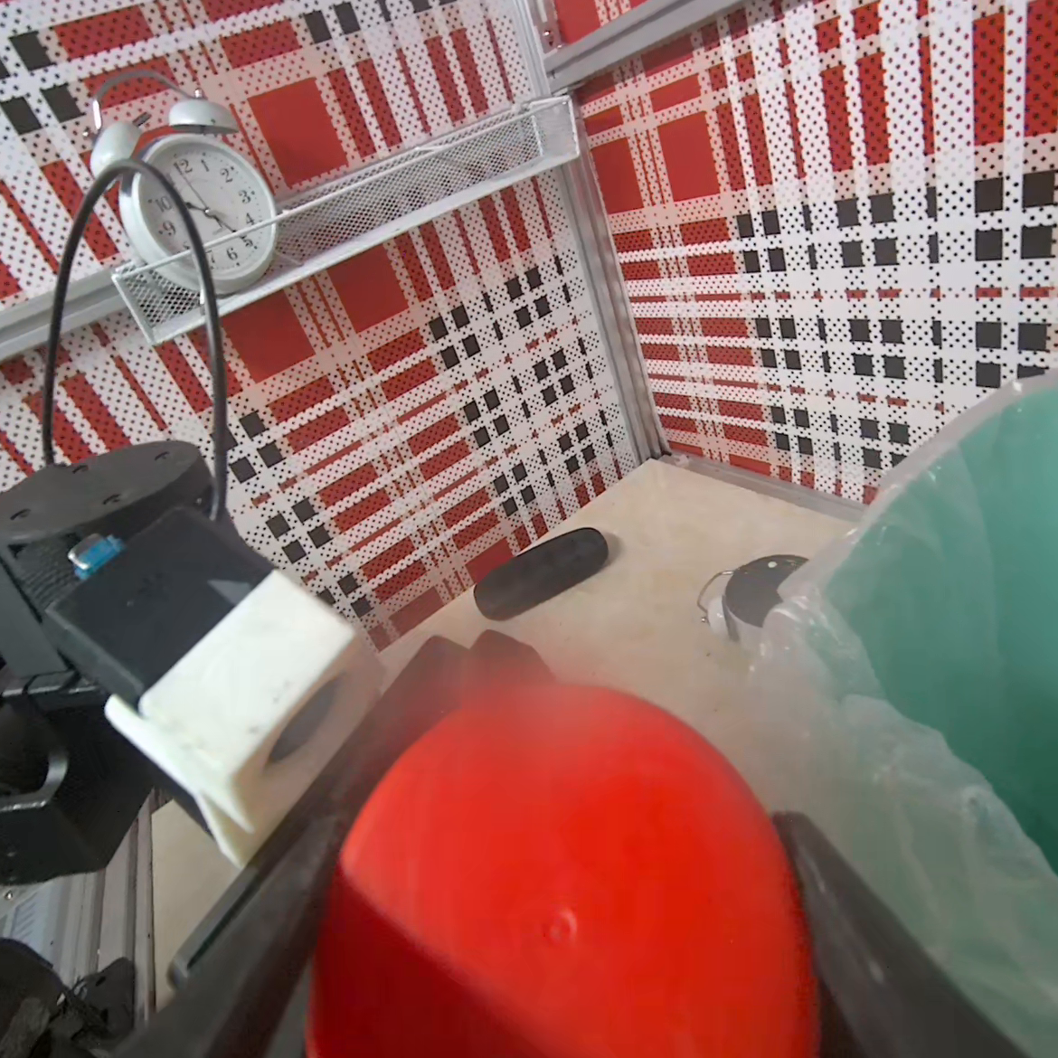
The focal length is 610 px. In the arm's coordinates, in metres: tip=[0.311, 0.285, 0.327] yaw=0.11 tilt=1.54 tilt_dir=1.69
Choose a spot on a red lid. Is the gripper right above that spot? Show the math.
Red lid: pixel (563, 896)
Spot straight below the gripper: (558, 873)
Error right in the picture ≈ 0.006 m
Error up in the picture ≈ -0.017 m
Picture right, in the arm's axes = (cos(yaw), sin(yaw)) = (cos(0.11), sin(0.11)) = (0.994, 0.110)
Picture up, in the arm's axes = (-sin(yaw), cos(yaw)) = (-0.110, 0.994)
Move = error right × picture right + error up × picture up = 0.006 × (0.994, 0.110) + (-0.017) × (-0.110, 0.994) = (0.008, -0.016) m
Goal = tip + move = (0.311, 0.285) + (0.008, -0.016) = (0.319, 0.269) m
Length of the move = √(0.008² + (-0.016)²) = 0.018 m
Lined up (within 0.02 m)? 0.018 < 0.02, so yes
